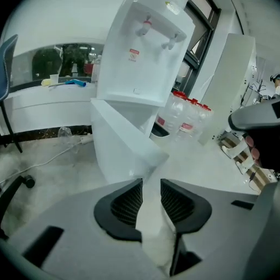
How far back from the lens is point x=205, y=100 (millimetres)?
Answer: about 876 millimetres
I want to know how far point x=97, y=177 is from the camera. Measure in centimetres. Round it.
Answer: about 42 centimetres
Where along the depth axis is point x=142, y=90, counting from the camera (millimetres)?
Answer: about 301 millimetres
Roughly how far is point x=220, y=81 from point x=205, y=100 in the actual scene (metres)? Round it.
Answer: about 0.35 metres
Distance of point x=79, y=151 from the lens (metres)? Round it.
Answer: about 0.50 metres
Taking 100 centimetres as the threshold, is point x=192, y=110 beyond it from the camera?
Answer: no
